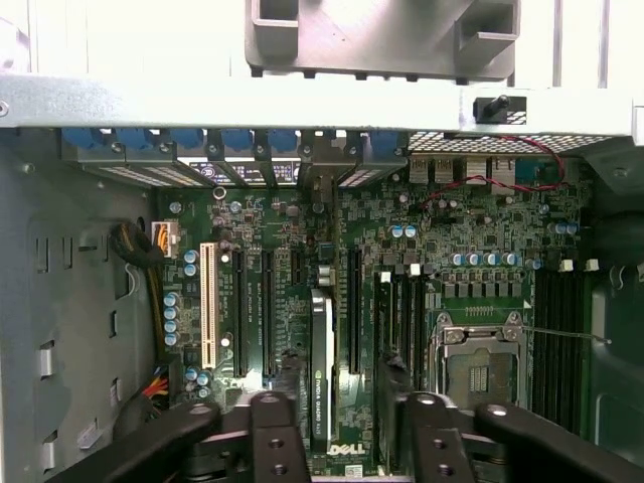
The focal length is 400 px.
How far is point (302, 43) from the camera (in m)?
0.293
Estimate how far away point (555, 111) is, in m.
0.141
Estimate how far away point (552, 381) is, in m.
0.301
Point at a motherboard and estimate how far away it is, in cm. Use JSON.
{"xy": [283, 281], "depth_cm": 28.4}
